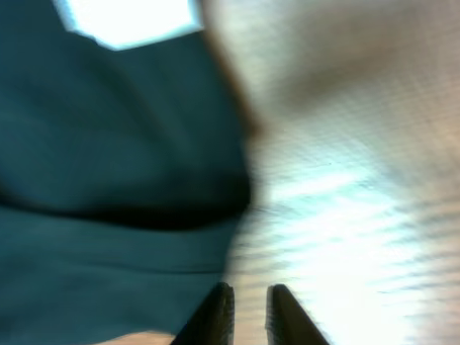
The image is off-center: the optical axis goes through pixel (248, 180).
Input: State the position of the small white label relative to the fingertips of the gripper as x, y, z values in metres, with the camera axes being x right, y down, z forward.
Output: [-0.045, -0.092, 0.026]
